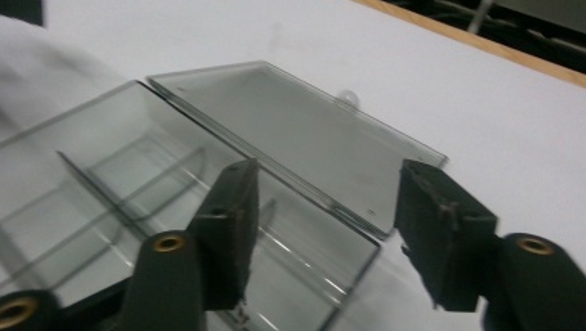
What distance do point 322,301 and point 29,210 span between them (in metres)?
0.18

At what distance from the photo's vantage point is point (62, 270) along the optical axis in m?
0.17

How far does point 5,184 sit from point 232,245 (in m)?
0.18

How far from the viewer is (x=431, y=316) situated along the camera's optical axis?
0.566 ft

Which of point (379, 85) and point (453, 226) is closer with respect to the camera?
point (453, 226)

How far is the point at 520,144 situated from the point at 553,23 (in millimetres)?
1488

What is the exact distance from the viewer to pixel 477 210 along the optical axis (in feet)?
0.24

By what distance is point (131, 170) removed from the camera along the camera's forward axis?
222 mm

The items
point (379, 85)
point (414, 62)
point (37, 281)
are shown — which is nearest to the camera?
point (37, 281)

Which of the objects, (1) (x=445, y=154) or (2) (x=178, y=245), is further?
(1) (x=445, y=154)

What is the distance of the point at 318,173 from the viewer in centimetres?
23.2

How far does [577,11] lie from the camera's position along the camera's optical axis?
1.27 meters

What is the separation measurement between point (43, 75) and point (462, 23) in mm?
1957

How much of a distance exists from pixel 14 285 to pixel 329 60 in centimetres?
29.1

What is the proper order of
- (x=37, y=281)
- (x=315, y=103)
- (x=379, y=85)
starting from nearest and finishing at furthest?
1. (x=37, y=281)
2. (x=315, y=103)
3. (x=379, y=85)

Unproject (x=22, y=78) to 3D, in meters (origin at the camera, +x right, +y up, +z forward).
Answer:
(-0.226, 0.072, 0.280)

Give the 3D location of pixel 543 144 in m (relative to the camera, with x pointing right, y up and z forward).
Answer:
(0.206, 0.017, 0.270)

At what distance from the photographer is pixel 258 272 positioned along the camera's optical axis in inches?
7.11

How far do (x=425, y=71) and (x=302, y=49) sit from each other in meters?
0.12

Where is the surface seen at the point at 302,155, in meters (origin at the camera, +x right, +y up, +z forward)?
(0.007, 0.007, 0.243)

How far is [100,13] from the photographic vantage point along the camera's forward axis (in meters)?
0.36

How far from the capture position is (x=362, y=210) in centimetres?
21.5
